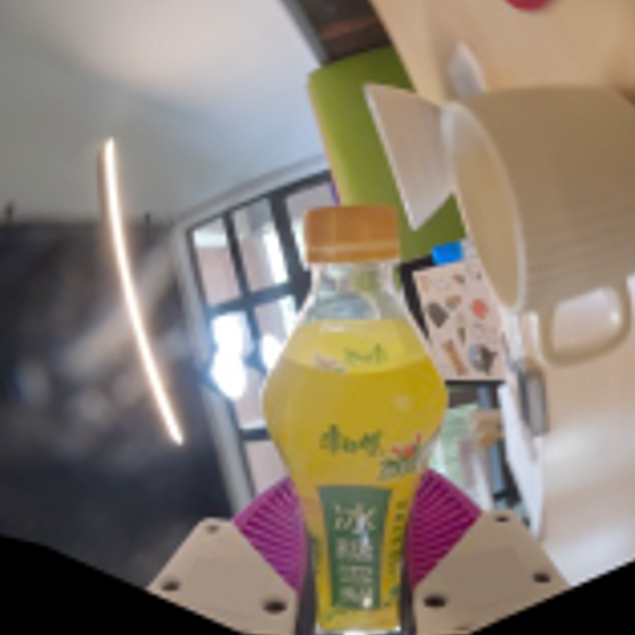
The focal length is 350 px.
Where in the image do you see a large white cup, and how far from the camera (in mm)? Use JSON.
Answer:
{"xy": [572, 188], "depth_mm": 78}

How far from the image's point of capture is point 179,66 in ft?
3.768

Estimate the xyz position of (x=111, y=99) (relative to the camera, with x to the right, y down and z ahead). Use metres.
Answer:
(-0.991, -0.998, 1.159)

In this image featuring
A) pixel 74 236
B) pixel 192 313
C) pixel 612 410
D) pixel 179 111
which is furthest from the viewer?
pixel 192 313

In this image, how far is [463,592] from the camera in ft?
0.195

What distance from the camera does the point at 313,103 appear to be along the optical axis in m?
1.175

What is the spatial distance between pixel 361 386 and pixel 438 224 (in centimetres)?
112.0

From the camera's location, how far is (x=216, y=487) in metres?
3.087

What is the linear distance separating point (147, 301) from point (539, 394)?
3.143 meters

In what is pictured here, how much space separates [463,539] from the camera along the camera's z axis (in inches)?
3.16

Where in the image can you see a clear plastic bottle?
[357,422]

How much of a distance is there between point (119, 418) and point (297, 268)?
2.021 m

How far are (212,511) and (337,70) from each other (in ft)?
11.591

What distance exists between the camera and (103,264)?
2403 millimetres

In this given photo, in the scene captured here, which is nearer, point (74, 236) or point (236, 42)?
point (236, 42)

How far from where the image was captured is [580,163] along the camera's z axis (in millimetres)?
76

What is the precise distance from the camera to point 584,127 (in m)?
0.074

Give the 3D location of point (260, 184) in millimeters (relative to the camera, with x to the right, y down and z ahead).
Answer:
(-549, -1236, 3105)
